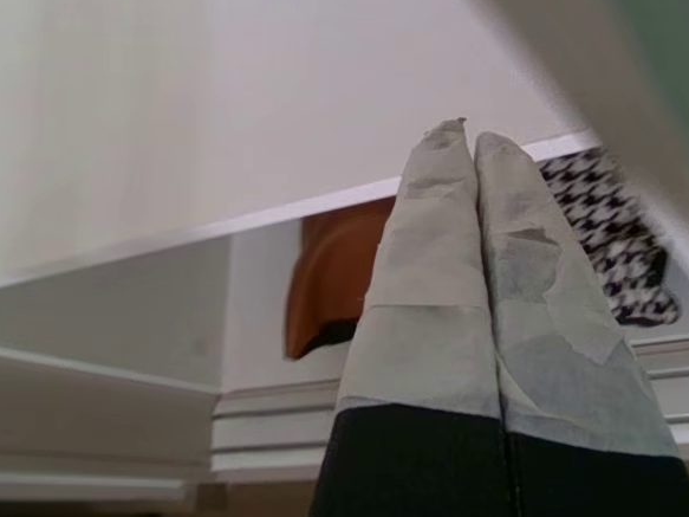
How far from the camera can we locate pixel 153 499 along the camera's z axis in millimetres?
995

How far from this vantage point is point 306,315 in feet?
2.656

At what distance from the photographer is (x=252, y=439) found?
0.952 metres

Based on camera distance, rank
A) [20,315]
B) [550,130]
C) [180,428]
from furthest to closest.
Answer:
[180,428] → [20,315] → [550,130]

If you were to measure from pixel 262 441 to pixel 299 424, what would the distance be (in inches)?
2.19

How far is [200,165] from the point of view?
43.5 cm

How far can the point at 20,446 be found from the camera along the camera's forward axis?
775mm

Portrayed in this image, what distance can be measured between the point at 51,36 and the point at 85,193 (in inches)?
6.08

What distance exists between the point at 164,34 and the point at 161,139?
0.077 m

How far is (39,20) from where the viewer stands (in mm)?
579

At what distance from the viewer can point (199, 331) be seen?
966 millimetres

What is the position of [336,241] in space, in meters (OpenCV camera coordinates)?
(-0.006, -0.018, 0.788)

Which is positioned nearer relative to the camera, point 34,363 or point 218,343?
point 34,363

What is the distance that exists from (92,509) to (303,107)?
2.827 ft

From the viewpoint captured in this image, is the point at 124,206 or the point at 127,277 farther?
the point at 127,277

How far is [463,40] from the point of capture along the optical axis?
1.163 ft

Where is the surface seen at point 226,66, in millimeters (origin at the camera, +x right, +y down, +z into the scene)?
(-68, -113, 445)

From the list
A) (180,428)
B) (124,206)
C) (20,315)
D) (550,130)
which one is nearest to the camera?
(550,130)

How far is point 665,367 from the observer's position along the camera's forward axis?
2.326ft

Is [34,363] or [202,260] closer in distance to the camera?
[34,363]

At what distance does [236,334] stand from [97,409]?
0.206 m

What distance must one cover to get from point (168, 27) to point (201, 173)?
0.118 m

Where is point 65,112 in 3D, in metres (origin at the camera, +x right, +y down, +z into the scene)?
(-0.187, -0.099, 0.523)
